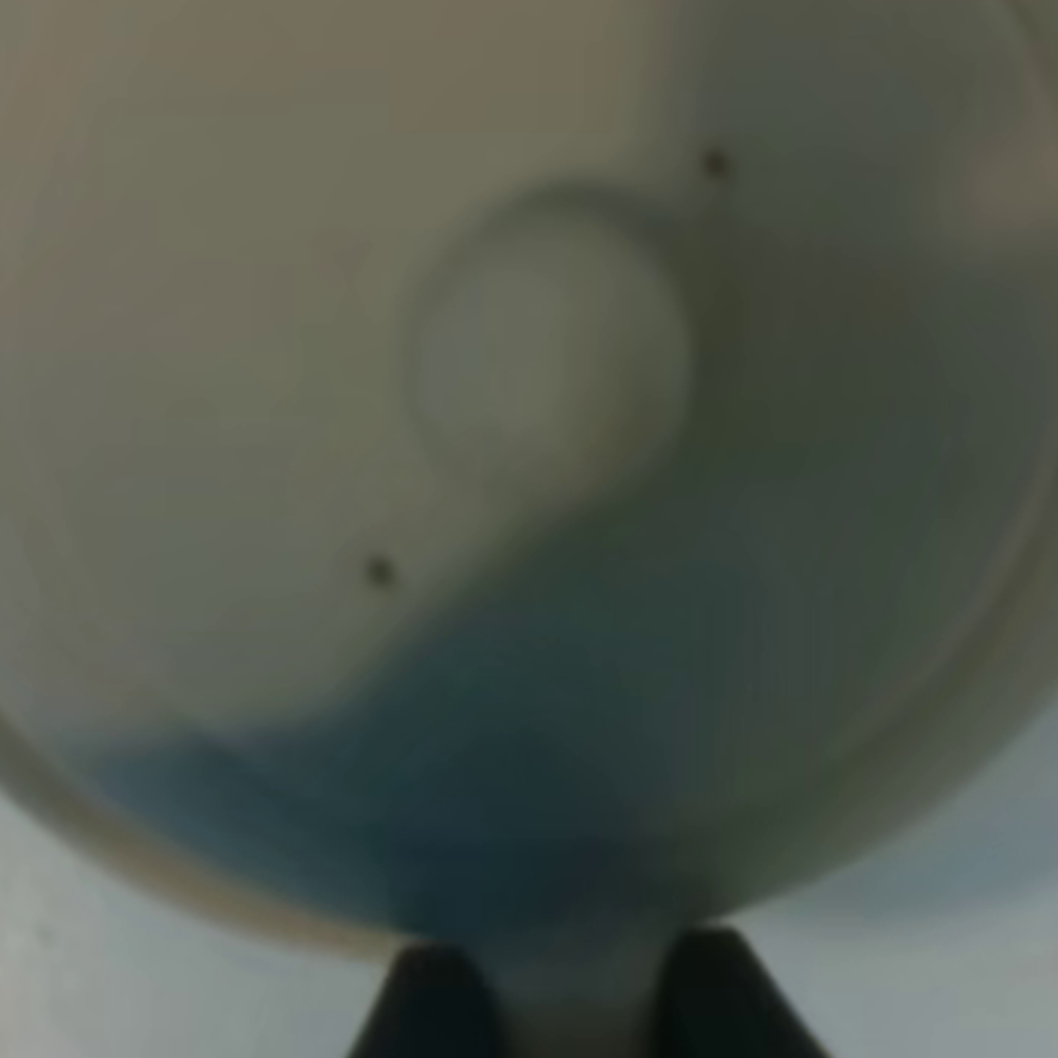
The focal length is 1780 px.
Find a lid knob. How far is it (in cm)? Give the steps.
Location: (549, 354)
Edge pixels: (419, 420), (676, 292)
Apparent size = √((676 − 419)² + (420 − 292)²) = 287 px
Actual size ≈ 2.5 cm
Distance = focal length × actual size / apparent size = 1780 × 2.5 / 287 = 15.5 cm
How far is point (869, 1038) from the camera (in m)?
0.169
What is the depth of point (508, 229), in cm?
15.2
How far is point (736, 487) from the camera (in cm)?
15.6
